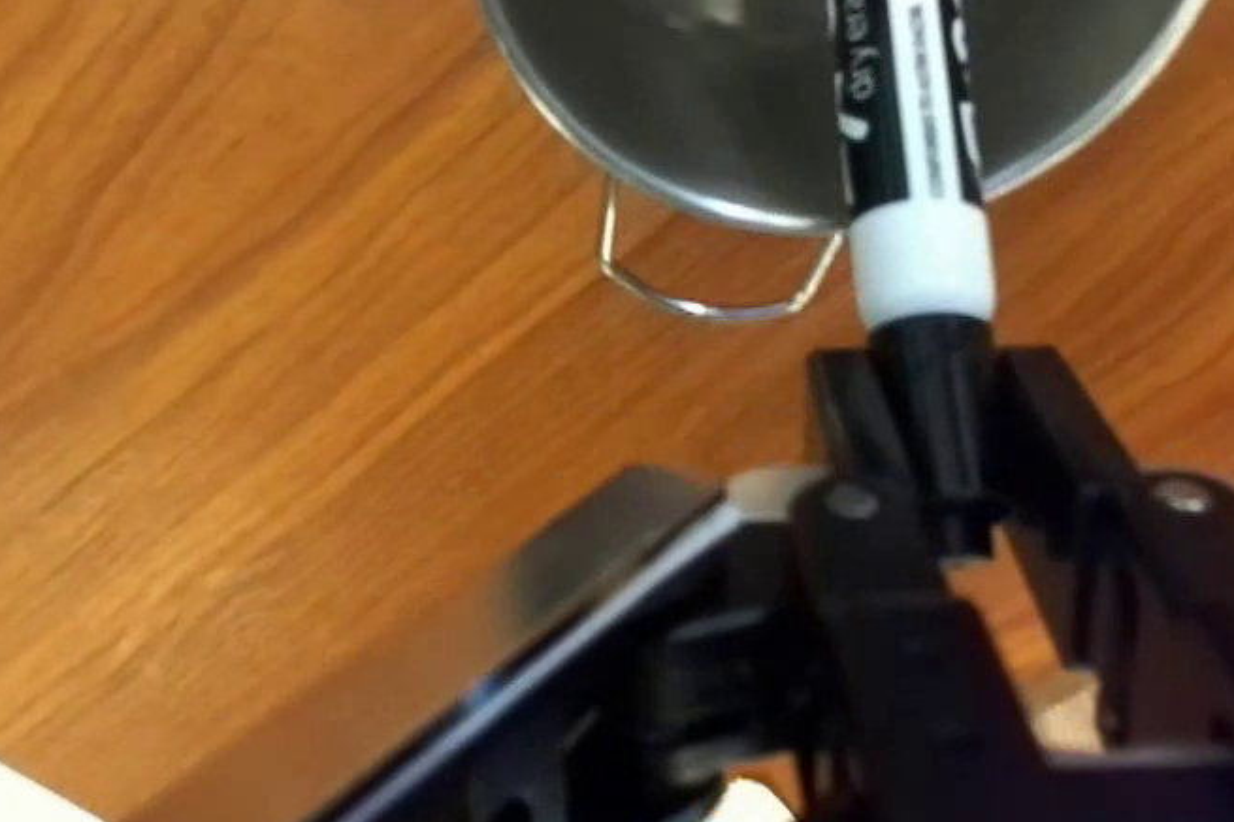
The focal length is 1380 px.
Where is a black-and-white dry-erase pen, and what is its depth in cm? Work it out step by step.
Location: (918, 232)
Endpoints: (838, 109), (969, 93)
Span in pixels = sqrt((969 - 838)^2 + (109 - 93)^2) = 132 px
True span: about 1.6 cm
Depth = focal length * true span / span in pixels = 1380 * 1.6 / 132 = 16.7 cm
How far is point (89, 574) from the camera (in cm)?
30.5
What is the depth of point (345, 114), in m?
0.25
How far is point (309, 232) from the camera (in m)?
0.27
